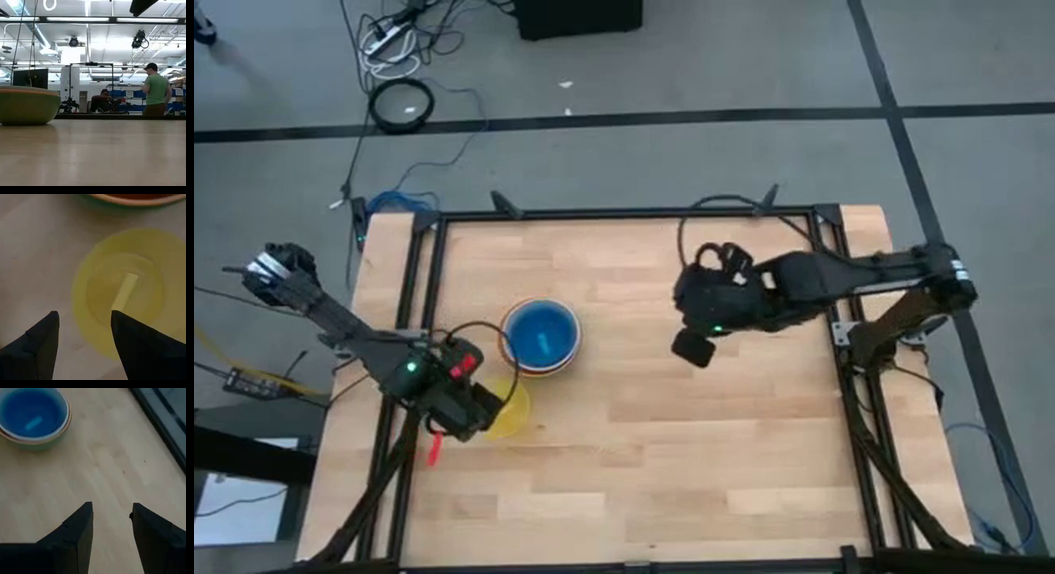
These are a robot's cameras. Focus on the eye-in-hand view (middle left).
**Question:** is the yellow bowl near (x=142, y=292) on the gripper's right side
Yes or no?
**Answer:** Yes.

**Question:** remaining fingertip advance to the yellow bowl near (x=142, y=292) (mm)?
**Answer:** 79 millimetres.

